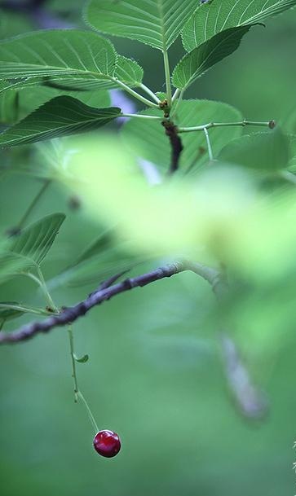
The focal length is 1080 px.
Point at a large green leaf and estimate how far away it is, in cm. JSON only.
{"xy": [192, 142], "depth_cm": 44.4}
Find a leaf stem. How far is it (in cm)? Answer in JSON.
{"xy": [224, 125], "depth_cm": 36.4}
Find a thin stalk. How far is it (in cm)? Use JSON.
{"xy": [76, 381], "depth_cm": 41.0}
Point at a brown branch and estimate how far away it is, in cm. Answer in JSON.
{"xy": [174, 145], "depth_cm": 39.9}
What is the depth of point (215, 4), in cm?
33.4
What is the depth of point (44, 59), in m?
0.32
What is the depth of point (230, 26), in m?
0.34
